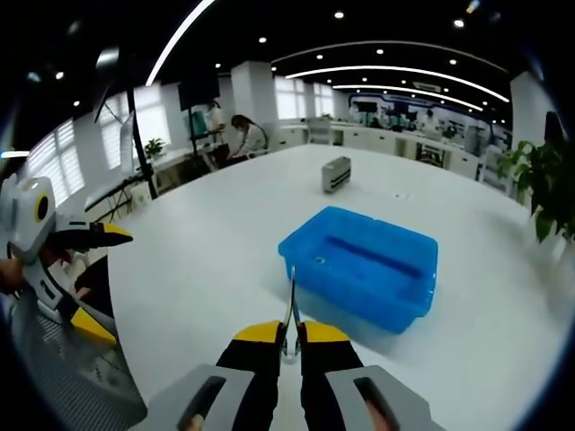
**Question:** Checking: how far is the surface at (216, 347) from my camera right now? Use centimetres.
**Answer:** Approximately 16.0 centimetres.

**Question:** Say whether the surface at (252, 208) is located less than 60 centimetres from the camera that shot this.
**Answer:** yes

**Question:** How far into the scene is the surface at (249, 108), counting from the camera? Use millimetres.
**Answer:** That's 3419 millimetres.

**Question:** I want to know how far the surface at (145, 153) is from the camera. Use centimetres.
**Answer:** Roughly 218.1 centimetres.

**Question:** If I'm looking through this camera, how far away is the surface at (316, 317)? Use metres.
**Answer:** It's 0.188 metres away.

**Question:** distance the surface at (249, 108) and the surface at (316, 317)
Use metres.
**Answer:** Roughly 4.318 metres.

